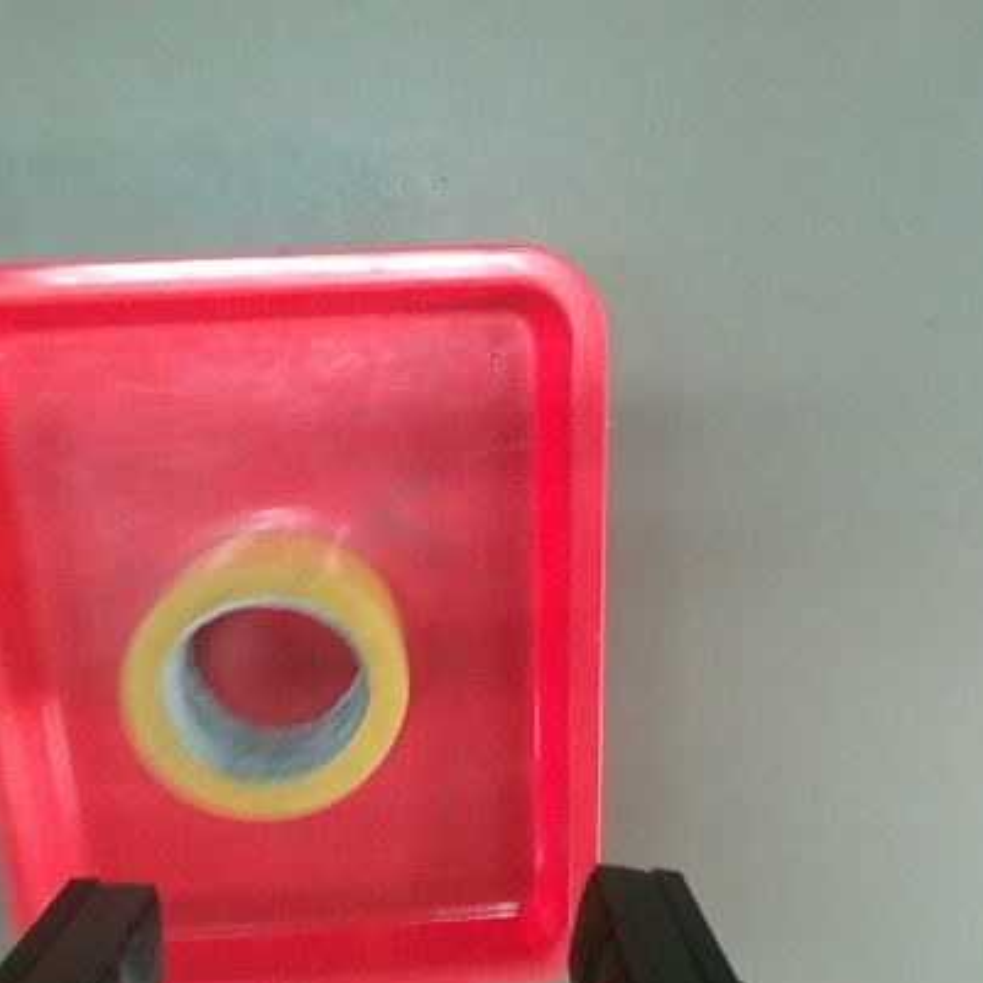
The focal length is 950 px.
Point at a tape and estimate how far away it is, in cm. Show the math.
Location: (229, 766)
Edges: (165, 785), (376, 574)
Span in the image = √((376 − 165)² + (785 − 574)²) = 298 px
Actual span ≈ 12.3 cm
Depth = focal length × actual span / span in the image = 950 × 12.3 / 298 = 39.2 cm
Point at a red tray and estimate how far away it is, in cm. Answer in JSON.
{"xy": [393, 410], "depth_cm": 39.3}
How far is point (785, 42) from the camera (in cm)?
36.3
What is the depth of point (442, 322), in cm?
38.4
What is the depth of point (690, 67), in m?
0.363
